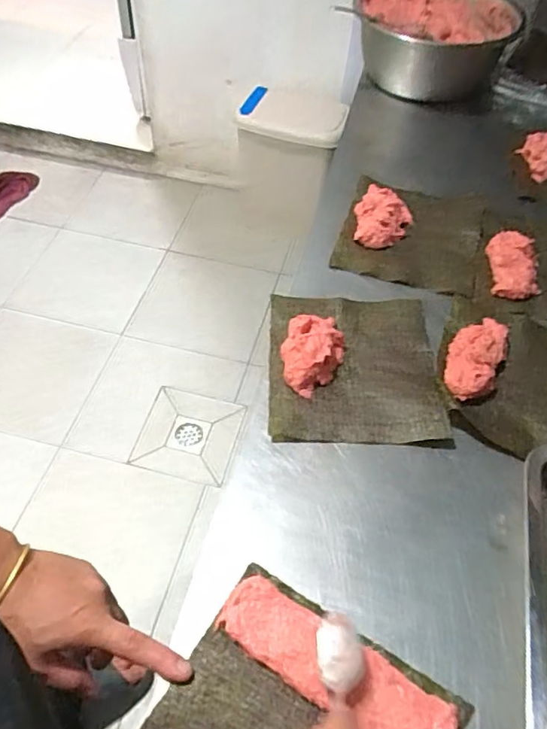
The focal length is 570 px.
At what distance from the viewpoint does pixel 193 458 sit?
1.47 m

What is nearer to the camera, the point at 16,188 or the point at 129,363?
the point at 129,363

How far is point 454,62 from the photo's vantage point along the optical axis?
3.148 ft

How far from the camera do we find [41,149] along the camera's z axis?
2163 mm

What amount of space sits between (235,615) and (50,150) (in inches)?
85.06

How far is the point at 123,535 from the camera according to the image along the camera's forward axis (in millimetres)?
1331

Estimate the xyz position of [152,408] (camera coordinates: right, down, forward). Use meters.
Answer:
(-0.326, 0.117, 1.526)

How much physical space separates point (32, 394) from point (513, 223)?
1284 millimetres

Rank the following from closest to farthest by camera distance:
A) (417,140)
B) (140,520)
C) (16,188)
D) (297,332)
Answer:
(297,332)
(417,140)
(140,520)
(16,188)

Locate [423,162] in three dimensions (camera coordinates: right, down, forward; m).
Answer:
(0.302, -0.405, 1.136)

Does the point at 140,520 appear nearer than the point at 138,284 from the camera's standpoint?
Yes

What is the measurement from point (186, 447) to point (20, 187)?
4.029 feet

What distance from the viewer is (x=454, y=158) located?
1117 mm

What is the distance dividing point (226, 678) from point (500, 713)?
0.21 metres

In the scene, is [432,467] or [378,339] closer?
[432,467]

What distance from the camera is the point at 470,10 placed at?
1.06 metres

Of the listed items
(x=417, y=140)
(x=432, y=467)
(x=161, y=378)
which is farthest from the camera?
(x=161, y=378)

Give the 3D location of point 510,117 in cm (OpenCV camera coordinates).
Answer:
(43.3, -45.1, 103.3)

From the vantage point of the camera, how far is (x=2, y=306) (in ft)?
5.82

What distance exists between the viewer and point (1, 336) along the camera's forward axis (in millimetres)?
1680

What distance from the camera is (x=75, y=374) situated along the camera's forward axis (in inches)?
62.87

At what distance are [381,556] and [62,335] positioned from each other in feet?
4.69

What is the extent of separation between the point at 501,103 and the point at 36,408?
4.276 feet
